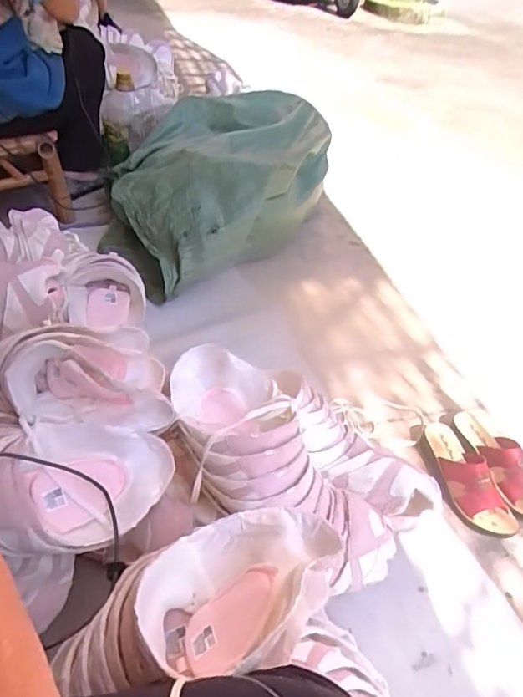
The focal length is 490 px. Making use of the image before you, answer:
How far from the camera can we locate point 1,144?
1156mm

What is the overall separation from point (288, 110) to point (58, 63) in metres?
0.608

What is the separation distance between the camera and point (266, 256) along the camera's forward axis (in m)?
1.410

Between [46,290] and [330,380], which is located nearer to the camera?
[46,290]

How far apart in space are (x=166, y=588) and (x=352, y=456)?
1.228 ft

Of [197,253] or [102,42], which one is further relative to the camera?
[102,42]

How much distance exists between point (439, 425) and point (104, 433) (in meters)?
0.620

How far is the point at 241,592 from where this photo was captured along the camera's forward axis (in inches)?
18.97

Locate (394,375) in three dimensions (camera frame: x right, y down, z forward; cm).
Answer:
(28.9, 5.9, 106.6)

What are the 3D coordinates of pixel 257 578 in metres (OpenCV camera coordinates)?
(-0.004, 0.227, 0.483)

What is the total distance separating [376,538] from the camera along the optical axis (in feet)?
2.213

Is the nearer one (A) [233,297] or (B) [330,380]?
(B) [330,380]

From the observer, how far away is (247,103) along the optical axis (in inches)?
53.69

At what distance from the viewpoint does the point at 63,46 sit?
3.821 ft

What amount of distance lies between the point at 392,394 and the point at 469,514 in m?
0.290

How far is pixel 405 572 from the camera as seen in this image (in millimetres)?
759

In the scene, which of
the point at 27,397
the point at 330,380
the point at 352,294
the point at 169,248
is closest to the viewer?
the point at 27,397

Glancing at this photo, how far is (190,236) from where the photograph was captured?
110.3 cm

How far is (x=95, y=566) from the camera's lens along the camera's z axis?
27.66 inches

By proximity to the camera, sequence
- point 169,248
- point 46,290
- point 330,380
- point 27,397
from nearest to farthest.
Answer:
point 27,397, point 46,290, point 330,380, point 169,248

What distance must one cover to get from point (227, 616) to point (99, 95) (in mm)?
1413

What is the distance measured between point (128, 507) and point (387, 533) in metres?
0.351

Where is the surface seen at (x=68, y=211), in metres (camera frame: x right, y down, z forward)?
(-0.528, -0.375, 1.341)
